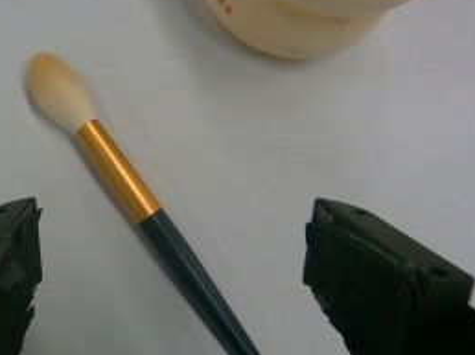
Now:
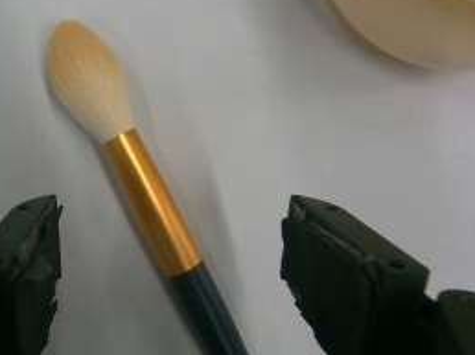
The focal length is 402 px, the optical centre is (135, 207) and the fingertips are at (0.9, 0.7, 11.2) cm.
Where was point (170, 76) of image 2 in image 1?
[118, 85]
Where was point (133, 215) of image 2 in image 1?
[107, 185]
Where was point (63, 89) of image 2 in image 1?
[41, 95]
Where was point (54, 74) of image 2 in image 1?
[33, 87]
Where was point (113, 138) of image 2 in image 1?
[82, 127]
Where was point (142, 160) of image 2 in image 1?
[106, 140]
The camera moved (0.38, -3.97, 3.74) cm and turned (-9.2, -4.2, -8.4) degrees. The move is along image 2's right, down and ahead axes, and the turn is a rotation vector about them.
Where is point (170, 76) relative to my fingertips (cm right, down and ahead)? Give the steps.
In image 1: (118, 85)
Lens distortion: small
Corrected for the turn = (118, 85) rotated by (9.2, 4.2, 8.4) degrees = (171, 11)
Disparity in y = 11 − 76 = -65 px
Pixels from centre = 11 − 207 = -196 px
Depth = (focal length × move down − pixels from centre × move ahead) ÷ disparity = (402 × (-3.97) − (-196) × 3.74) ÷ (-65) = (-1595.94 − (-733.04)) ÷ (-65) = -862.9 ÷ (-65) = 13.3 cm
Right of the camera = (x − centre x) × depth ÷ focal length = (170 − 135) × 13.3 ÷ 402 = 1.2 cm
Down from the camera = (y − centre y) × depth ÷ focal length = (76 − 207) × 13.3 ÷ 402 = -4.3 cm
From the fingertips = (right, down, depth) − fingertips = (1.2, -4.3, 13.3) − (0.9, 0.7, 11.2) = (0.3, -5.0, 2.1) cm
Between the fingers? no
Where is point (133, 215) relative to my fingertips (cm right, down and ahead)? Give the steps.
In image 1: (107, 185)
Lens distortion: small
Corrected for the turn = (107, 185) rotated by (9.2, 4.2, 8.4) degrees = (145, 118)
Disparity in y = 118 − 215 = -97 px
Pixels from centre = 118 − 207 = -89 px
Depth = (focal length × move down − pixels from centre × move ahead) ÷ disparity = (402 × (-3.97) − (-89) × 3.74) ÷ (-97) = (-1595.94 − (-332.86)) ÷ (-97) = -1263.08 ÷ (-97) = 13.0 cm
Right of the camera = (x − centre x) × depth ÷ focal length = (133 − 135) × 13.0 ÷ 402 = -0.1 cm
Down from the camera = (y − centre y) × depth ÷ focal length = (215 − 207) × 13.0 ÷ 402 = 0.3 cm
From the fingertips = (right, down, depth) − fingertips = (-0.1, 0.3, 13.0) − (0.9, 0.7, 11.2) = (-1.0, -0.4, 1.8) cm
Between the fingers? no
